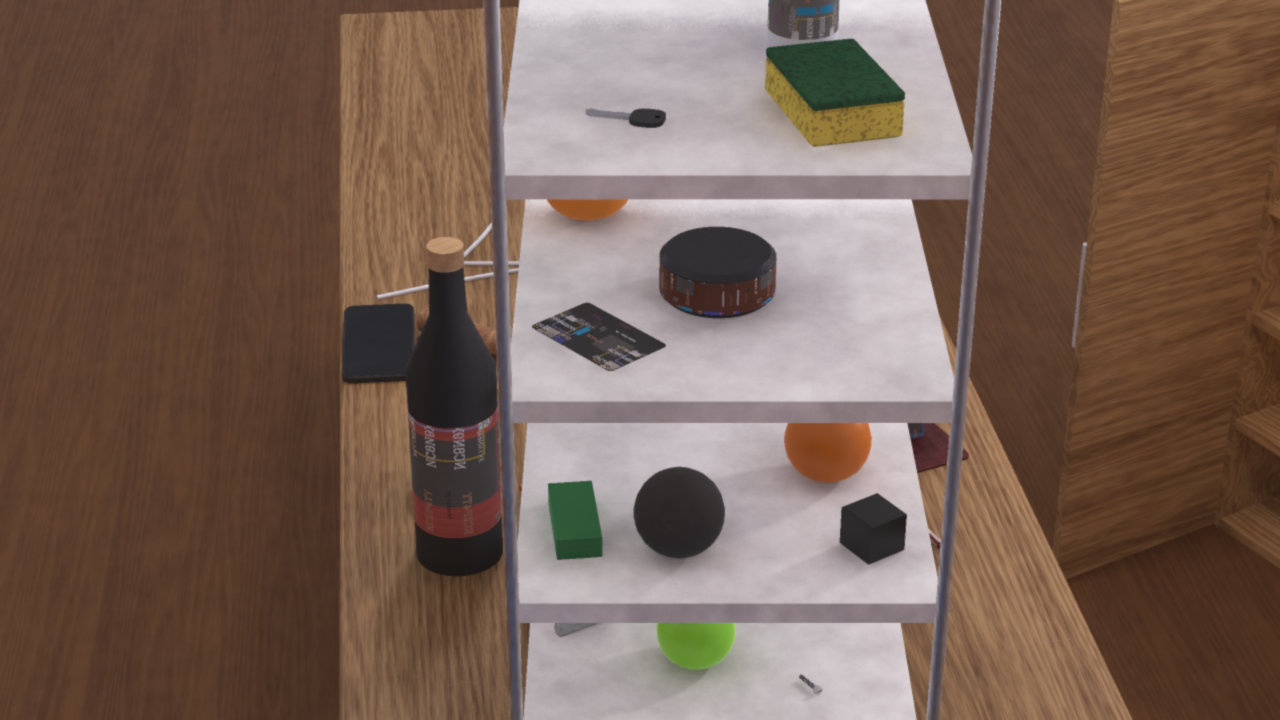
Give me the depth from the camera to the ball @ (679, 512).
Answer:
1.60 meters
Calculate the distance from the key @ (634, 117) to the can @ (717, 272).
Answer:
0.15 meters
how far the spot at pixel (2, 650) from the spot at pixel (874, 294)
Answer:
1.76 meters
